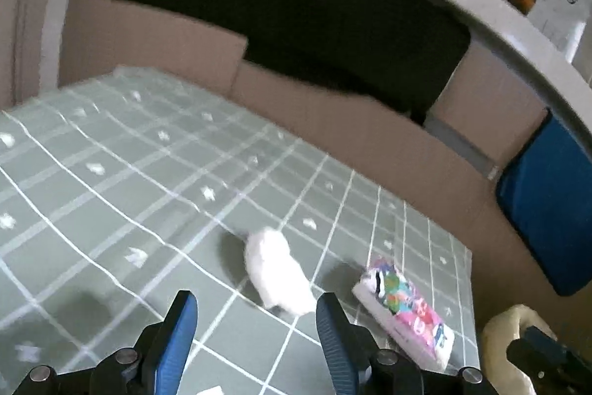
[INFO] the white tissue estimated length: 6.4cm
